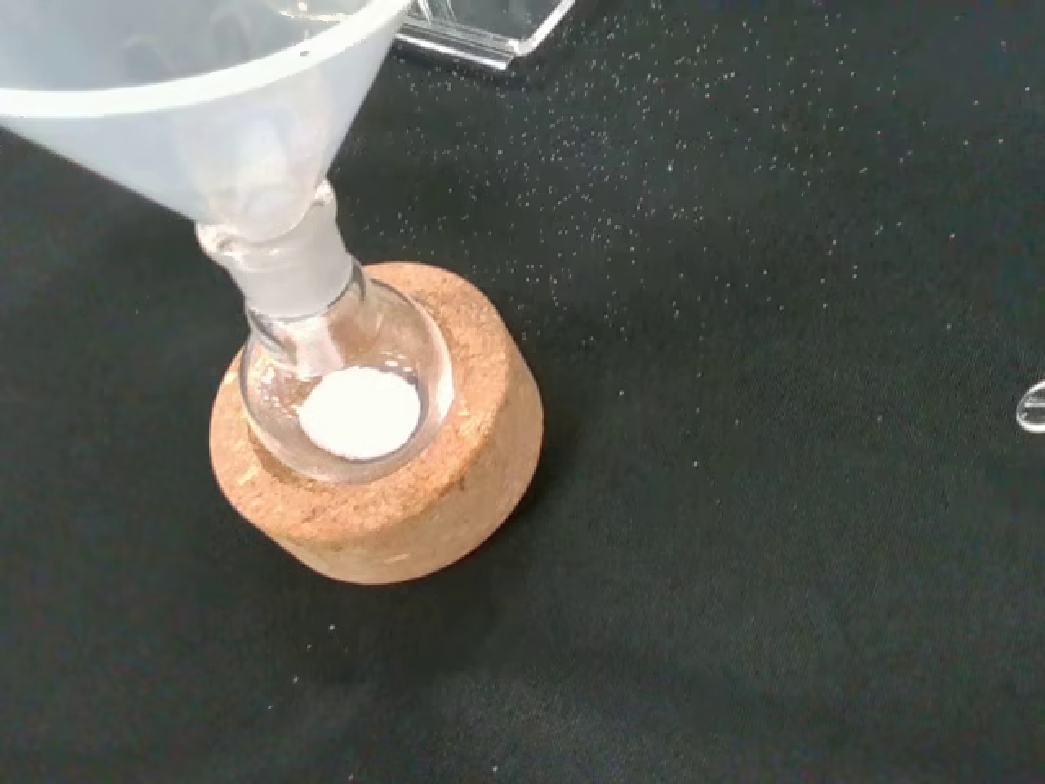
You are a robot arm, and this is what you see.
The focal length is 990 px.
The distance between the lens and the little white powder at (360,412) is 22.5 cm.
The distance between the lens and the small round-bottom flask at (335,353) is 21.5 cm.
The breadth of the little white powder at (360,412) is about 2.3 cm.
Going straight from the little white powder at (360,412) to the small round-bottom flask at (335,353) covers 1.7 cm.
